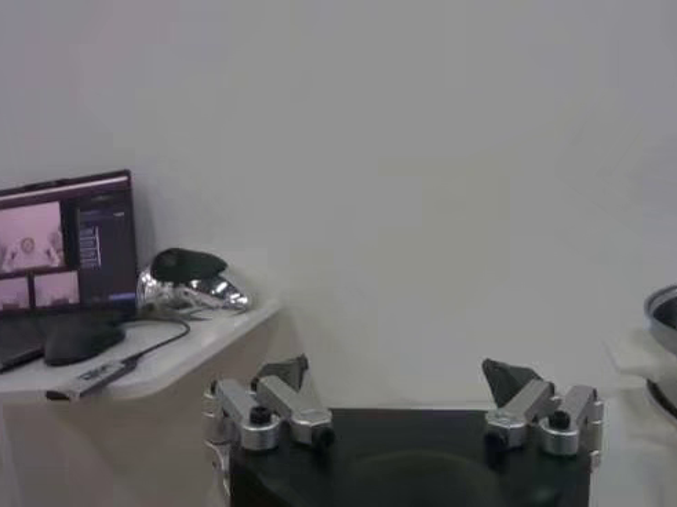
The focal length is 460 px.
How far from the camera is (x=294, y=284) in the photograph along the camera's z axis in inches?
31.12

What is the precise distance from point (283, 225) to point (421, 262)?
0.24 m

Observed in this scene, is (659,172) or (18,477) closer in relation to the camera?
(659,172)

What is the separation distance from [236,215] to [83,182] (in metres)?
0.29

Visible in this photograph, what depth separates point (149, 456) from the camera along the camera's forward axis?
3.011ft

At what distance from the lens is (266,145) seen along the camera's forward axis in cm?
78.2

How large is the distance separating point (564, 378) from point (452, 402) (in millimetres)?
182

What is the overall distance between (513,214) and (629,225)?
0.17 meters

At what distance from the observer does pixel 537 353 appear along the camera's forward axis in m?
0.69

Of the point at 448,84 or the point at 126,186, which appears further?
the point at 126,186

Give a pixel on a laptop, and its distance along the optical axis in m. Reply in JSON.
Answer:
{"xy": [55, 254], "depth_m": 0.878}

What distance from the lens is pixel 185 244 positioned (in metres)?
0.84

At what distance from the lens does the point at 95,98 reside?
869 millimetres

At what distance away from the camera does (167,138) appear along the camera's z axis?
835 mm

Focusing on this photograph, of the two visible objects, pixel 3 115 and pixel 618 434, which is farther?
pixel 3 115

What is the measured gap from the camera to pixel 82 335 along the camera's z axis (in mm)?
598

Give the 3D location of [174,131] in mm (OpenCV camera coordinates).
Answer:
(-288, -216, 830)

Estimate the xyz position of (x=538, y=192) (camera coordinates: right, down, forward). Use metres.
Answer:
(0.303, -0.093, 0.663)
